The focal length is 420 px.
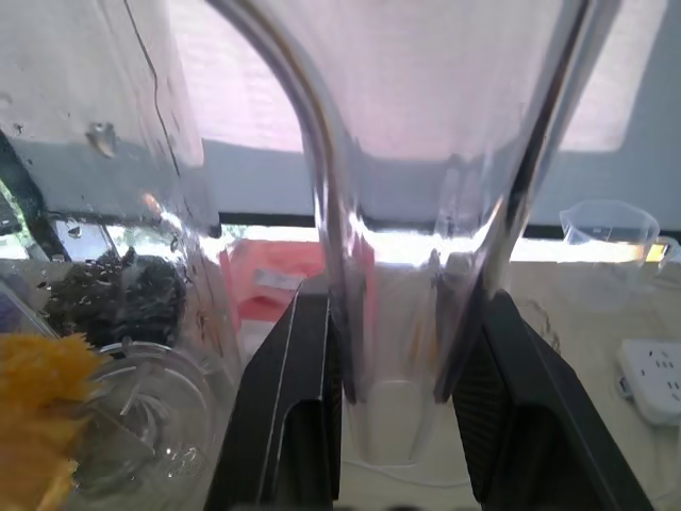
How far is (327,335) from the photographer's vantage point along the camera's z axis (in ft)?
0.225

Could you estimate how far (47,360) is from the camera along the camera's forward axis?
5.23 inches

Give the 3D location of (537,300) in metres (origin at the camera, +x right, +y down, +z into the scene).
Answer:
(0.245, 0.058, 0.524)

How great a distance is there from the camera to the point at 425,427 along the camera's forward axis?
0.093 meters

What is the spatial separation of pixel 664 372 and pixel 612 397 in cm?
5.3

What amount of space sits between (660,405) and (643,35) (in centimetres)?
51.6

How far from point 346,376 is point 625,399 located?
460mm

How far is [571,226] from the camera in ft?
1.591

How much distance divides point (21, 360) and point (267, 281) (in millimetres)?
346

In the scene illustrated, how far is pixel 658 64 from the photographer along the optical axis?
2.022ft

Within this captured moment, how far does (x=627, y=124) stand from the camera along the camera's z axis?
2.179ft

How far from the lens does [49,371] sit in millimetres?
132

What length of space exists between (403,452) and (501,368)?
44mm

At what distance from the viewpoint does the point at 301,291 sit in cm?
7.9

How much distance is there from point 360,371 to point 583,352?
480 millimetres

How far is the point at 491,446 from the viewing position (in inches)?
2.64

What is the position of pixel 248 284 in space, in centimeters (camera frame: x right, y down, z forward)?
(-10.0, 3.4, 46.5)

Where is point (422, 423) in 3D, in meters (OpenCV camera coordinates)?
(0.018, 0.036, 0.090)
